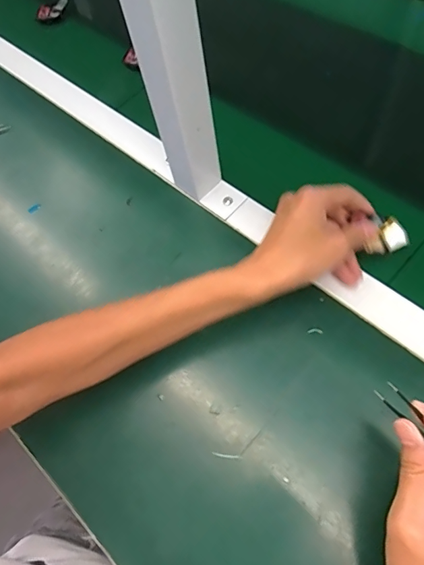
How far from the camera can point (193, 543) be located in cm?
37.0

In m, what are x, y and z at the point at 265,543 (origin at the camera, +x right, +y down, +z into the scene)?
(0.042, 0.206, 0.364)

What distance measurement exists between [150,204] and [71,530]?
409 millimetres

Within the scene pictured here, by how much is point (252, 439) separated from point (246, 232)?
211 millimetres

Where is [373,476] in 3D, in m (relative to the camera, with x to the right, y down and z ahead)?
(0.129, 0.155, 0.372)

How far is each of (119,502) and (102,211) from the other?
0.299 metres

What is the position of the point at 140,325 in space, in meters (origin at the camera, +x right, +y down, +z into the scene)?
(-0.059, 0.035, 0.364)

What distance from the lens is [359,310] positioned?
429 mm

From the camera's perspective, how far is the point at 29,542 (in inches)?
20.02

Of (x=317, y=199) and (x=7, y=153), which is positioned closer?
(x=317, y=199)

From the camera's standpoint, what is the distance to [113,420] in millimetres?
411

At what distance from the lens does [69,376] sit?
359mm

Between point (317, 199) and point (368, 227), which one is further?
point (368, 227)

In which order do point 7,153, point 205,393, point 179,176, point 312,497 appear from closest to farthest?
point 312,497 < point 205,393 < point 179,176 < point 7,153

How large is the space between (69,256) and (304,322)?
0.265 m

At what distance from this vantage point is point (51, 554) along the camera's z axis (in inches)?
19.52

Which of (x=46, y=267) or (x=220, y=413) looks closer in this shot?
(x=220, y=413)

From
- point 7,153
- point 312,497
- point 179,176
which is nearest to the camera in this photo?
point 312,497

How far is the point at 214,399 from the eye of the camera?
1.351 feet

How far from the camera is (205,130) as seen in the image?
421 mm

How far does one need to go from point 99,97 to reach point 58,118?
6.4 cm

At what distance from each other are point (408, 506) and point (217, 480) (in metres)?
0.157

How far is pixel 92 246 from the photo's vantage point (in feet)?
1.631
